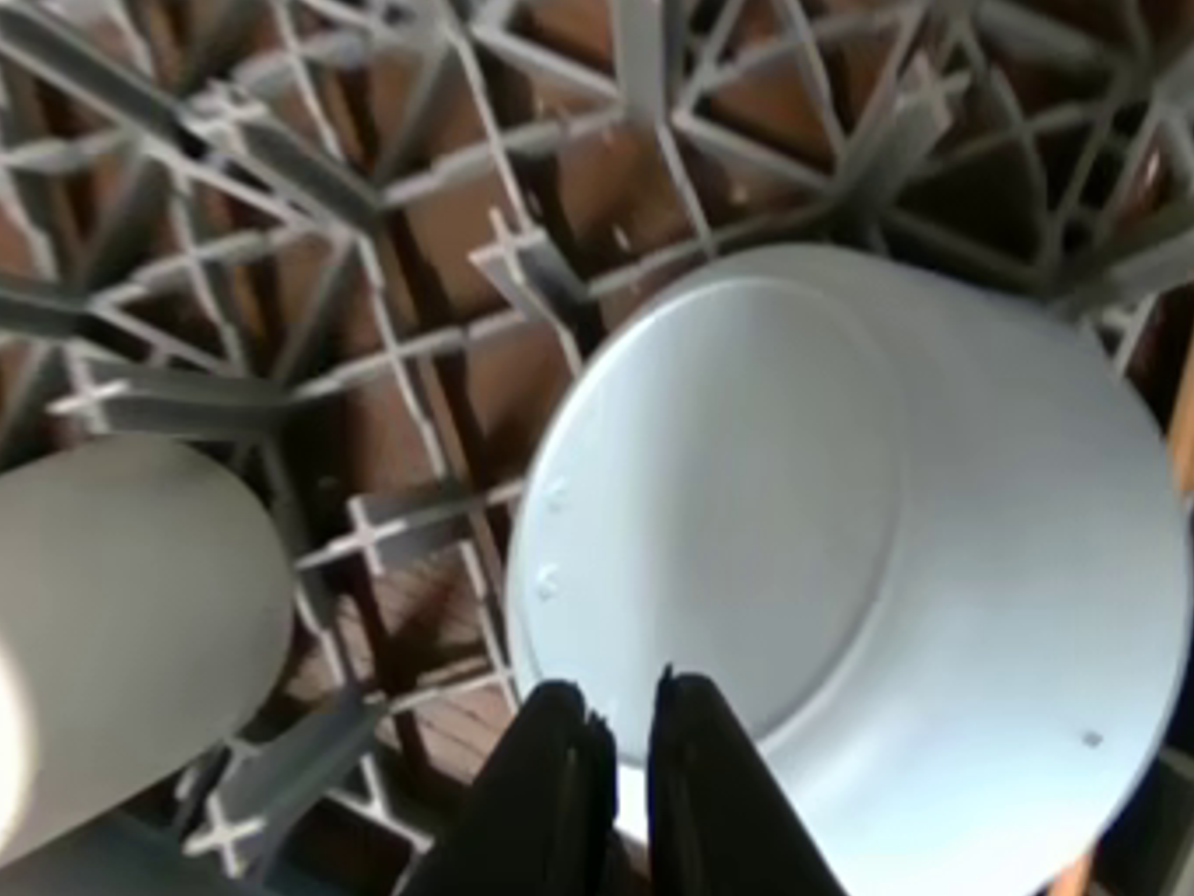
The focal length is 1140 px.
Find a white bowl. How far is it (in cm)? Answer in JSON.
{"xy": [852, 512], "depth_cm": 16.4}
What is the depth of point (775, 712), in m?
0.159
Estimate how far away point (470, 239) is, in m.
0.276
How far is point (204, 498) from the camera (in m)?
0.237
